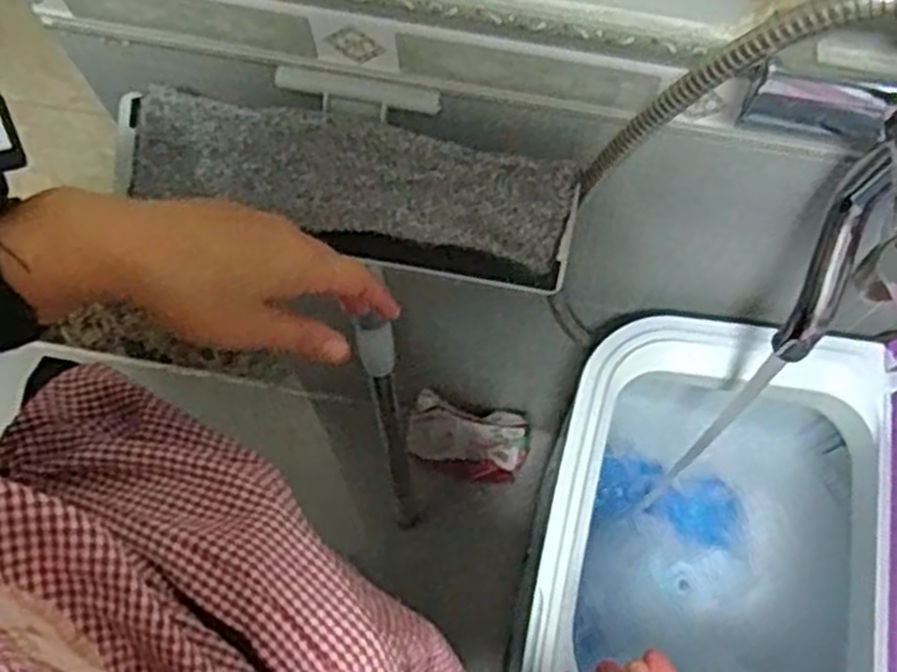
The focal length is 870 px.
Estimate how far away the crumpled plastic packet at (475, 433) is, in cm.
126.1
